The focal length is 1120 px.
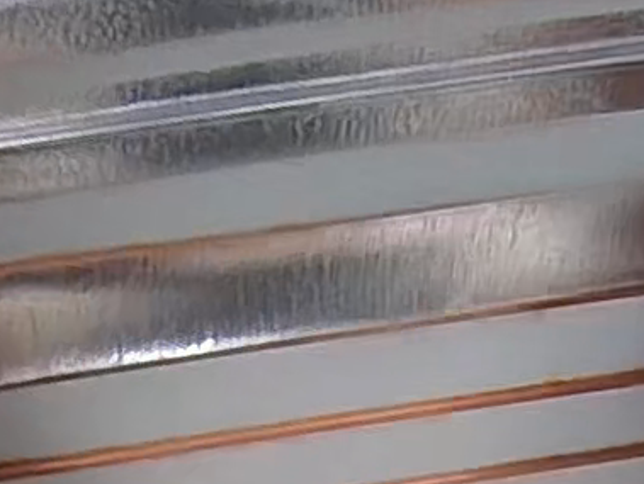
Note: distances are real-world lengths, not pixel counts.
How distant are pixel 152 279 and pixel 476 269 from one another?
14.4cm

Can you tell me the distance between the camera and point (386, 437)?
690 millimetres

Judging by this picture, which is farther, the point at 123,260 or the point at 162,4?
the point at 123,260

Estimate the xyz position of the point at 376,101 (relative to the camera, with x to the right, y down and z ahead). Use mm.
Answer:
(22, -58, 467)

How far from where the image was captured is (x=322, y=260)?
491 mm

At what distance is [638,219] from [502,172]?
7.6 centimetres

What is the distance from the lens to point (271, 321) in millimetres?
496

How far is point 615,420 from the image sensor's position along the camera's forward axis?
64.9 centimetres

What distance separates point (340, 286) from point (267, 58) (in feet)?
0.348

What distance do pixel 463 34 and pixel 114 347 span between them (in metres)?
0.197

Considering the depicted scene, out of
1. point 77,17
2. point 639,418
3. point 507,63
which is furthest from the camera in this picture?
point 639,418

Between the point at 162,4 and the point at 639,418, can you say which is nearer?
the point at 162,4

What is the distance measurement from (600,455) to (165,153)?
344mm

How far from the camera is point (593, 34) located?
47.3cm

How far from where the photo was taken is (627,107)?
1.617 feet

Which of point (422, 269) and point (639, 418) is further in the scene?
point (639, 418)

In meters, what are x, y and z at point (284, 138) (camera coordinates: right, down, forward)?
(-0.016, -0.043, 0.472)

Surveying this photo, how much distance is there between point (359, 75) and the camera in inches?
18.14

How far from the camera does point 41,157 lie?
456mm

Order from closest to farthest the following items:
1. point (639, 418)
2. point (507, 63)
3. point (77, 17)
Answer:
point (77, 17), point (507, 63), point (639, 418)

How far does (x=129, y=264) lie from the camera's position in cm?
47.5

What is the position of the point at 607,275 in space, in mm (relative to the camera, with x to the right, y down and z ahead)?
(132, 16, 523)

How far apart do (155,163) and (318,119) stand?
71mm
